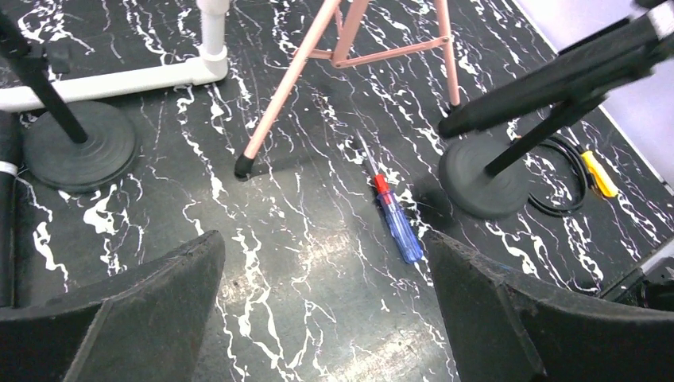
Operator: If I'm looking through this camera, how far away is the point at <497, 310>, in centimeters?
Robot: Maybe 8.8cm.
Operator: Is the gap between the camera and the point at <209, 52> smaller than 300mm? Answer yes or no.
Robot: No
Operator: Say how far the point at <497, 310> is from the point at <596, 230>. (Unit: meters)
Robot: Straight line: 0.584m.
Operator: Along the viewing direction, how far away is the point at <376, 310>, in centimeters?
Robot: 40.1cm.
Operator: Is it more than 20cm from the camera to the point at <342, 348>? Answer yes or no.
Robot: Yes
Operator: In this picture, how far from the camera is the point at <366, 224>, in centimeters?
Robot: The depth is 44.1cm.
